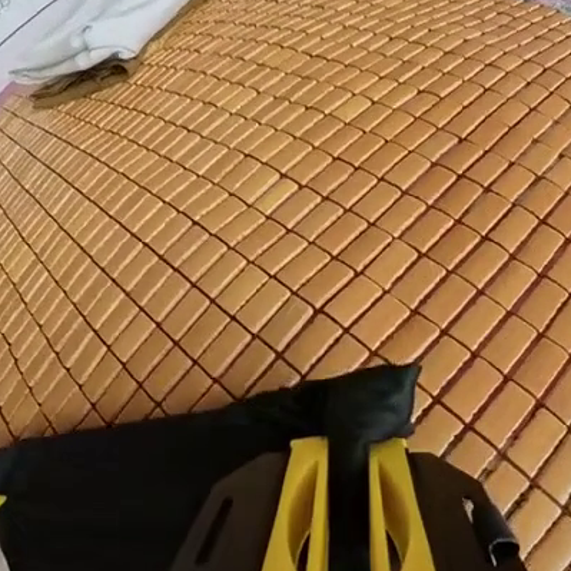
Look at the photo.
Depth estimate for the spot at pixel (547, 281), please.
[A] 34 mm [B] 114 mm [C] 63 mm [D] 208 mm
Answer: D
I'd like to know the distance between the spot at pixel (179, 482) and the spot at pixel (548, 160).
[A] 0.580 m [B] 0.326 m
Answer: B
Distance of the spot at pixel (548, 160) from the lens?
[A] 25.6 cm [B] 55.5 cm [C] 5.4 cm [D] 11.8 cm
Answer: A
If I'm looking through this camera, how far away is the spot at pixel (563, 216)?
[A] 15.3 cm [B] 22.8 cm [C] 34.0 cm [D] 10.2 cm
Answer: B
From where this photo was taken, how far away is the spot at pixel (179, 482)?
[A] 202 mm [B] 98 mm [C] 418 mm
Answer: A
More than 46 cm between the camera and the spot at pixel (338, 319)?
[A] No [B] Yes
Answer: A
